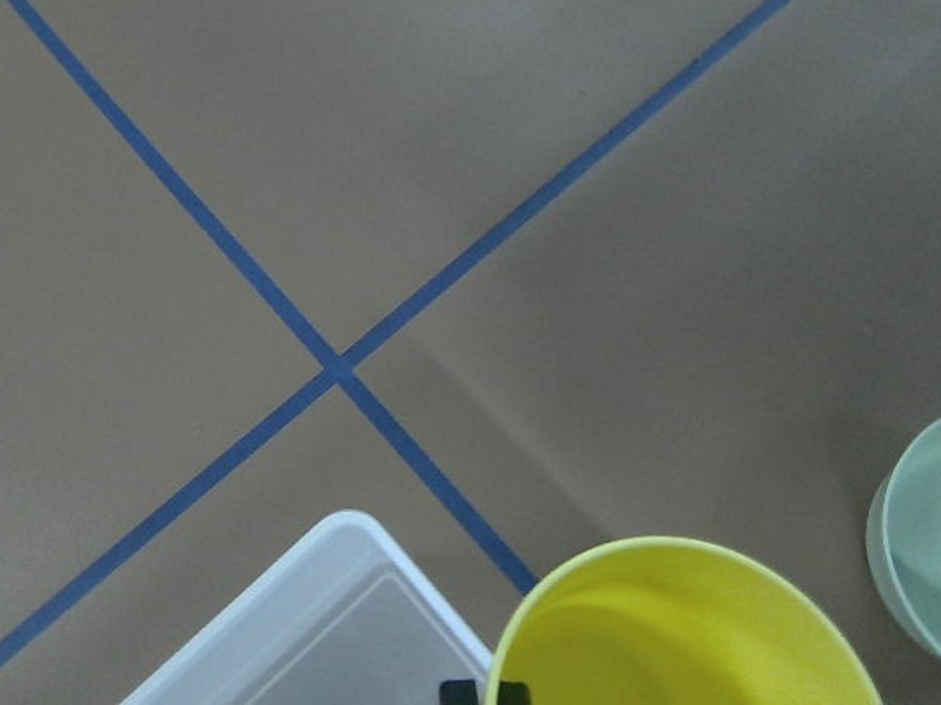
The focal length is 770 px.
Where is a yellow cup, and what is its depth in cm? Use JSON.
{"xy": [644, 621], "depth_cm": 21.3}
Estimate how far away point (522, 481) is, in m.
0.365
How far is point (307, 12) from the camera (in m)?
0.472
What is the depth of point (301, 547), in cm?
26.1
